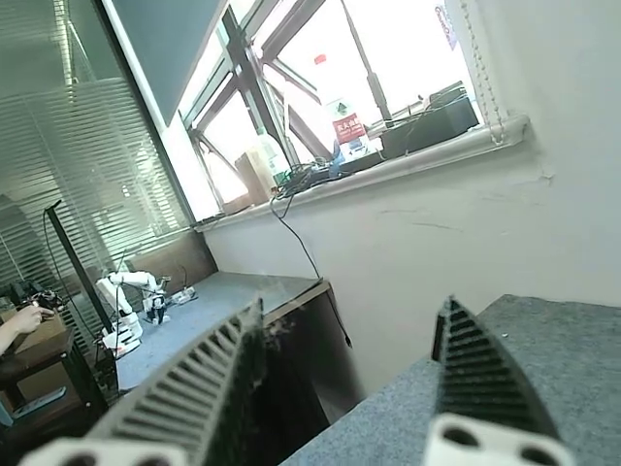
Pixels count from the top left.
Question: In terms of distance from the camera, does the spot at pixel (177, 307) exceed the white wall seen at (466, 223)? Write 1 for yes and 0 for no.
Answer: 1

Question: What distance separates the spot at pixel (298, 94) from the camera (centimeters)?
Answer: ~138.0cm.

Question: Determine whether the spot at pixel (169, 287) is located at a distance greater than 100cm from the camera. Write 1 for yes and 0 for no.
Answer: 1

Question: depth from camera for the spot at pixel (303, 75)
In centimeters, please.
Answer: ~132.2cm.

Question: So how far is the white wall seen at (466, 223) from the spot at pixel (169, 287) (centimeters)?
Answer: ~192.0cm.

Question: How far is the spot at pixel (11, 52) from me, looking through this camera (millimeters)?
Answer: ~2146mm.

